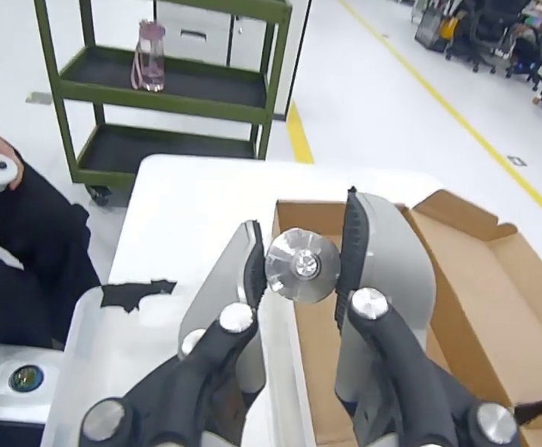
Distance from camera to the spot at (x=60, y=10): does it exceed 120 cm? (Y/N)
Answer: Y.
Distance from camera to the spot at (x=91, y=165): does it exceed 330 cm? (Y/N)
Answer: N.
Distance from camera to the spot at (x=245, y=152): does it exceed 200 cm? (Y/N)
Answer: N.
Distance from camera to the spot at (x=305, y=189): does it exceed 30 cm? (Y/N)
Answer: Y.
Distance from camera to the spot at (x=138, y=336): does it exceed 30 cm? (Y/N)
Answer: Y.
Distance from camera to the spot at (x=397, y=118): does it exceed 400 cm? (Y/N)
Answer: N.
